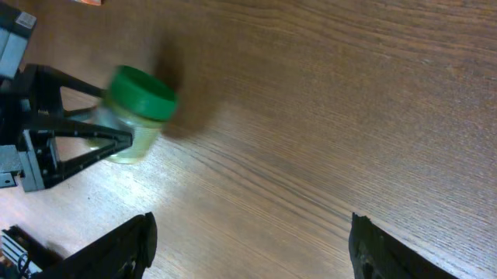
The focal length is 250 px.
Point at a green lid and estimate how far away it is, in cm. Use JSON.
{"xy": [138, 92], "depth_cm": 22.6}
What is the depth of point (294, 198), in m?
0.258
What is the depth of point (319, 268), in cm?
26.1
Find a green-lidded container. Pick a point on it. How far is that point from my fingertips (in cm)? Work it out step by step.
Where the fingertips would meet: pixel (245, 231), depth ≈ 9.5 cm
Green-lidded container: pixel (135, 109), depth ≈ 22.9 cm
Forward = object depth − fingertip depth = 22.9 − 9.5 = 13.4 cm
Right of the fingertips ≈ -10.1 cm
Down from the fingertips ≈ -6.2 cm
Distance = √(forward² + right² + down²) = √(13.4² + (-10.1)² + (-6.2)²) = 17.9 cm
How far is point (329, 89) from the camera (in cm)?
22.5
